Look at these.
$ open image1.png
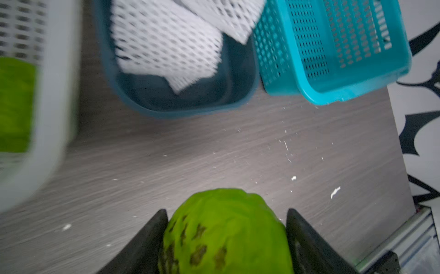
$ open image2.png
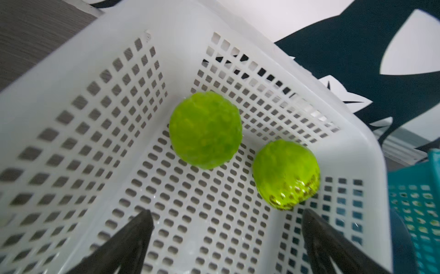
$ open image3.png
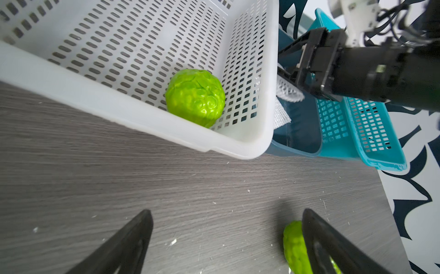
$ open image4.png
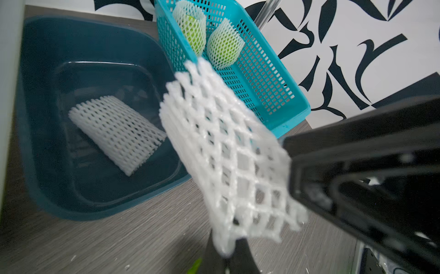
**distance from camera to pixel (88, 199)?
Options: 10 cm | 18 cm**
18 cm

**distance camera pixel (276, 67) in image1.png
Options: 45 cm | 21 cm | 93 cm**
21 cm

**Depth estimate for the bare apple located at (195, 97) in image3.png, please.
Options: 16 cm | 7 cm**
16 cm

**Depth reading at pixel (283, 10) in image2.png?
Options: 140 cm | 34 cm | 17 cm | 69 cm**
17 cm

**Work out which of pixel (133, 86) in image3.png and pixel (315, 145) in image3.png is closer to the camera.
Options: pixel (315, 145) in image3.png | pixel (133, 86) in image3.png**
pixel (133, 86) in image3.png

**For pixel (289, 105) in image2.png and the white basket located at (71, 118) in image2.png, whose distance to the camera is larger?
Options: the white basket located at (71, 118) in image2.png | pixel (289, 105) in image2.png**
pixel (289, 105) in image2.png

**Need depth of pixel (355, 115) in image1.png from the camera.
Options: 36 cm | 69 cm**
36 cm

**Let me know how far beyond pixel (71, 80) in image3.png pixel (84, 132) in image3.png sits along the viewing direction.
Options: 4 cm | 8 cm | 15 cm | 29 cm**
8 cm

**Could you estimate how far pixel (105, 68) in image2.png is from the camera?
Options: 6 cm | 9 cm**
9 cm

